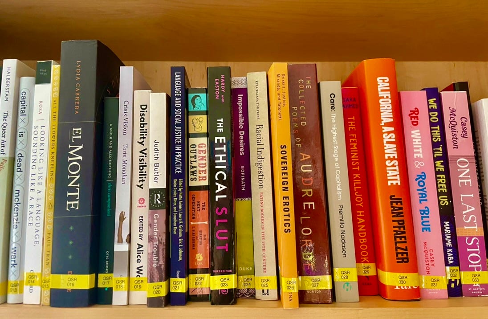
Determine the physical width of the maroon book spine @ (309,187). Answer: 28 mm
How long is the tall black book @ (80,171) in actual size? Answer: 251 mm
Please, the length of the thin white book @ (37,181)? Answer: 231 mm
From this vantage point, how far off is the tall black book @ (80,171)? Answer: 412 mm
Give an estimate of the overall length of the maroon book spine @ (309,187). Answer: 226 mm
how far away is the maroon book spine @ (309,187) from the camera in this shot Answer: 413 mm
